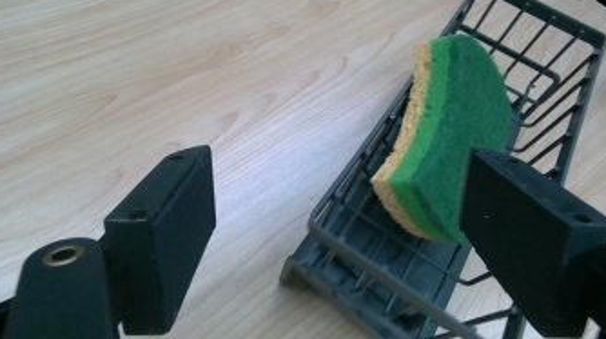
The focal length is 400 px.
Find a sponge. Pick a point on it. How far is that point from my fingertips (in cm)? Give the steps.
Where the fingertips would meet: at (334, 176), depth ≈ 11.4 cm
Sponge: at (458, 118), depth ≈ 18.7 cm
Ahead = object depth - fingertip depth = 18.7 - 11.4 = 7.3 cm
Right of the fingertips ≈ 6.5 cm
Down from the fingertips ≈ -2.3 cm
Distance = √(ahead² + right² + down²) = √(7.3² + 6.5² + (-2.3)²) = 10.0 cm
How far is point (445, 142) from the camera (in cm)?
18.0
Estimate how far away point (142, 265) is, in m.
0.066
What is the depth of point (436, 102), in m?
0.194
